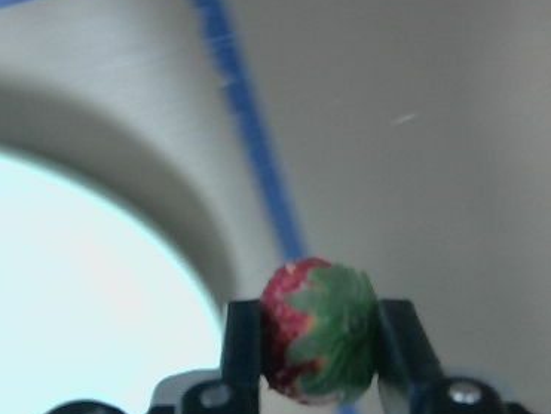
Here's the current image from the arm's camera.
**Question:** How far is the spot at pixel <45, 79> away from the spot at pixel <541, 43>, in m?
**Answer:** Approximately 0.153 m.

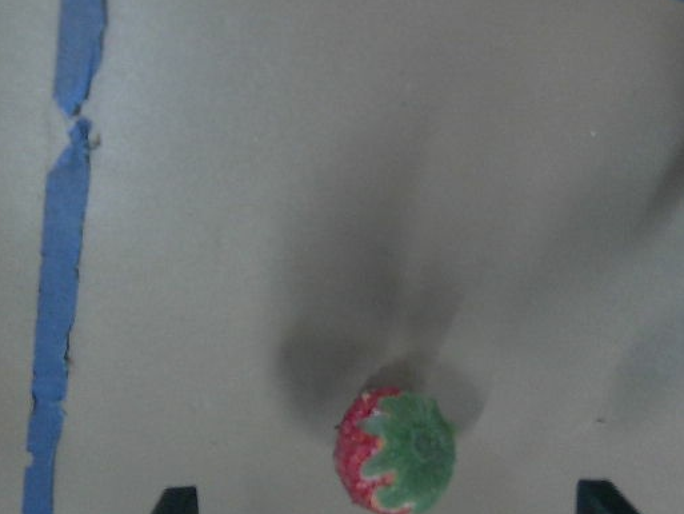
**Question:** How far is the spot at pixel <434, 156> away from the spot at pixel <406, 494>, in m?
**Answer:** Approximately 0.079 m.

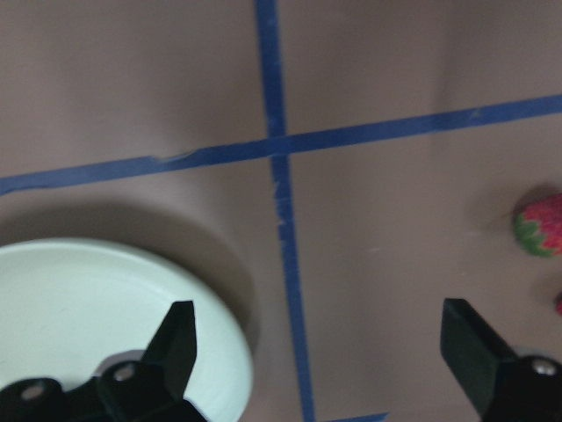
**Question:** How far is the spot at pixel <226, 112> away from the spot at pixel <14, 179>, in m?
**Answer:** Approximately 0.113 m.

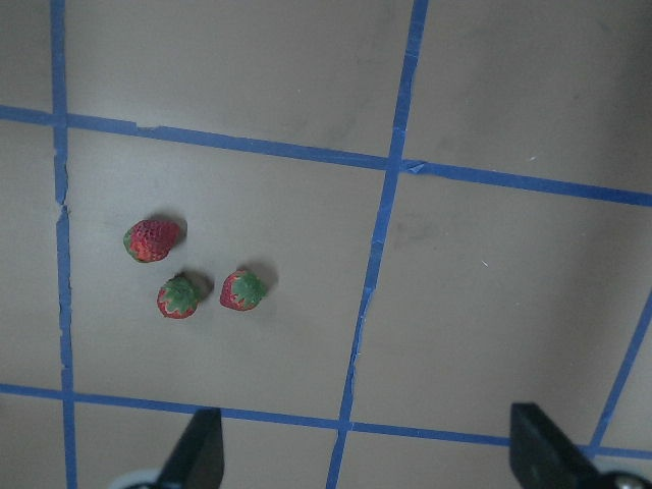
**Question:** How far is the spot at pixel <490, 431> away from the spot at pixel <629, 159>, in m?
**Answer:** Approximately 0.259 m.

